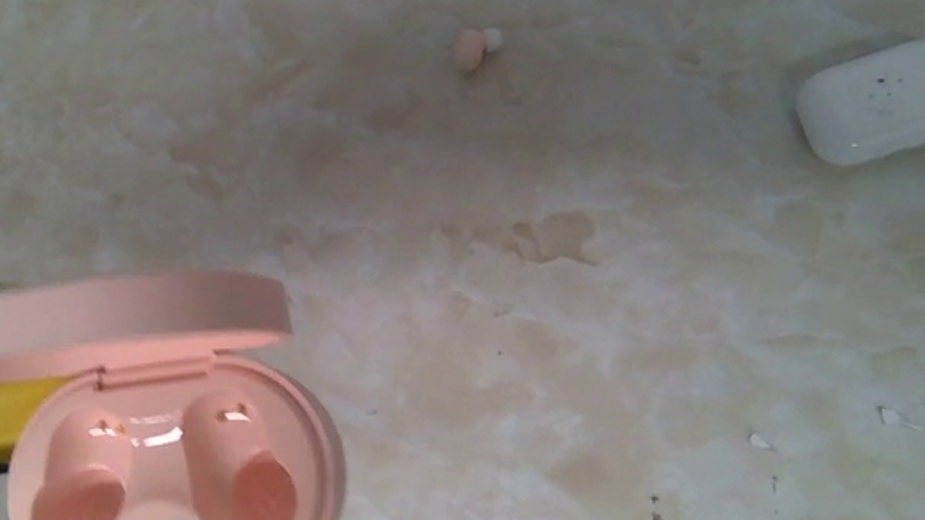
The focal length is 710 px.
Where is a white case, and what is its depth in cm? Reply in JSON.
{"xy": [868, 104], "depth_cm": 29.6}
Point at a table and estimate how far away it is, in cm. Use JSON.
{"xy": [593, 310], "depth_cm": 33.9}
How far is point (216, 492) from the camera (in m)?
0.114
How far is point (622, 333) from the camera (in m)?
0.333
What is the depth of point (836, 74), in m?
0.304
